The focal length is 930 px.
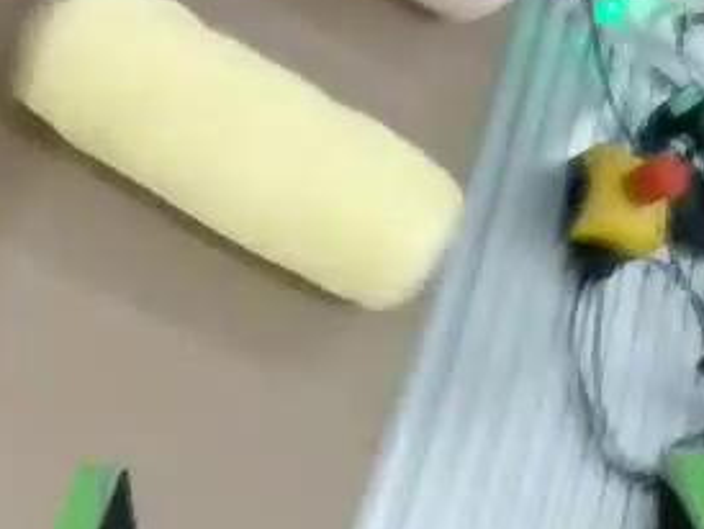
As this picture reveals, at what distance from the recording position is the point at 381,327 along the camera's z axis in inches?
19.46

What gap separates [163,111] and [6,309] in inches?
4.44

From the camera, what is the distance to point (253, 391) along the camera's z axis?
44.9cm

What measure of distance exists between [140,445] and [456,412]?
0.32 metres

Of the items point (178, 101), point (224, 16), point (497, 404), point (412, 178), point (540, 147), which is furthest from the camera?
point (540, 147)

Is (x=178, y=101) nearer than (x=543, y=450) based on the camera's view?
Yes

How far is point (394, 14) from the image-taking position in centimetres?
54.2

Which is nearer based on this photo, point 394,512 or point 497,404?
point 394,512

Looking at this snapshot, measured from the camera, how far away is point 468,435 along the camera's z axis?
0.68 meters

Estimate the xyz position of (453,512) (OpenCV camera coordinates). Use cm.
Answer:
(7.2, 17.9, 65.4)

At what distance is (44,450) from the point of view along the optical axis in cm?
39.1

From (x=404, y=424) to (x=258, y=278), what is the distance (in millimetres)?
234

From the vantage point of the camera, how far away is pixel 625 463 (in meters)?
0.74

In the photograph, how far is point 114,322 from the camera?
0.42m

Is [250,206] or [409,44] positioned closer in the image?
[250,206]

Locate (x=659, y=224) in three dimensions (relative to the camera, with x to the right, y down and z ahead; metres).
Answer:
(0.254, -0.032, 0.742)

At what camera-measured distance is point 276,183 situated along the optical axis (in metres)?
0.41

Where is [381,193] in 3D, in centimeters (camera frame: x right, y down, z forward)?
(1.3, -3.2, 42.4)

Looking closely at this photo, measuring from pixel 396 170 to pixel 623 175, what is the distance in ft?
1.20

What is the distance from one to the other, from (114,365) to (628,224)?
0.47 metres

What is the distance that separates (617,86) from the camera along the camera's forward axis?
845mm

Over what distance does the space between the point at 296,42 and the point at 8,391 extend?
24.4 centimetres

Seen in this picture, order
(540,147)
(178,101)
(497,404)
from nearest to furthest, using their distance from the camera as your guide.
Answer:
(178,101) < (497,404) < (540,147)
